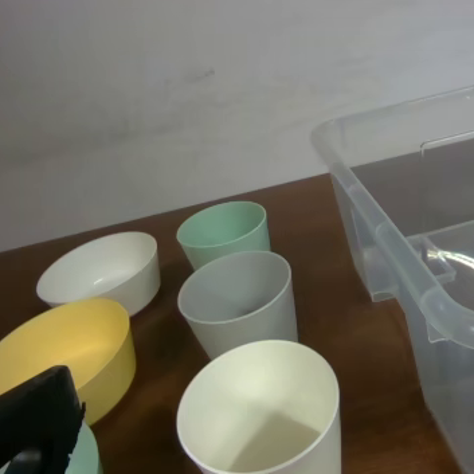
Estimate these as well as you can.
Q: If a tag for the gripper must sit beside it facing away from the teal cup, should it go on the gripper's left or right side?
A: right
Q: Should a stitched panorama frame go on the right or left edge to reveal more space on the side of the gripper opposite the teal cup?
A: right
